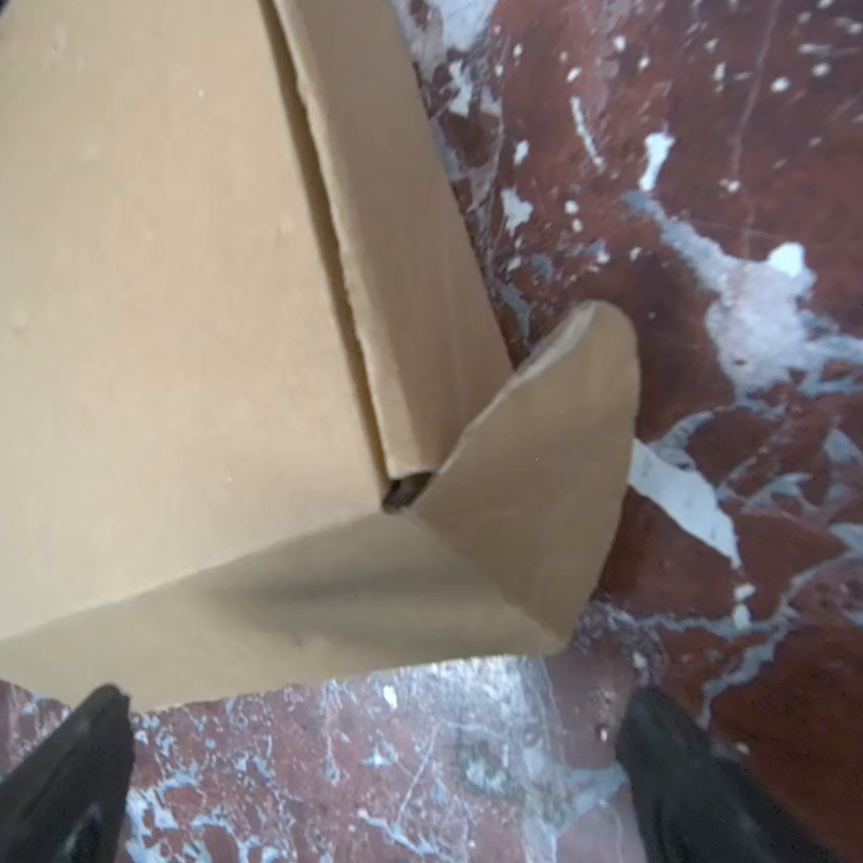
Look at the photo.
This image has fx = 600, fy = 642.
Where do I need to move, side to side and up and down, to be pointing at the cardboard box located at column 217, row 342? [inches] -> 1.1 inches to the left, 1.8 inches up
